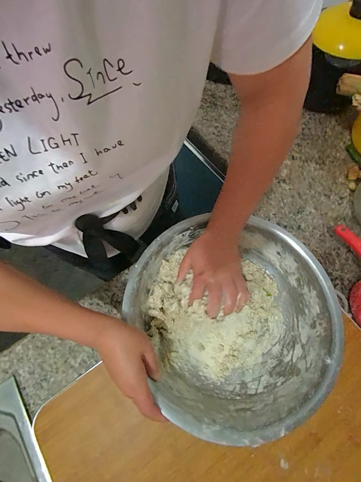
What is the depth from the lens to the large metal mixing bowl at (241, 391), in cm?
41.0
